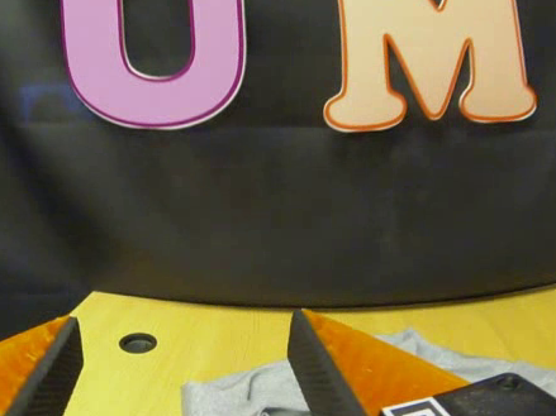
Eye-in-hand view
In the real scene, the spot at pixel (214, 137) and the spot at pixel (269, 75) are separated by 12 centimeters, point to point.
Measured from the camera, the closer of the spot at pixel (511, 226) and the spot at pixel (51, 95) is the spot at pixel (51, 95).
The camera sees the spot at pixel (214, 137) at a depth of 52 centimeters.
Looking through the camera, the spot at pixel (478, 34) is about 48 centimeters away.
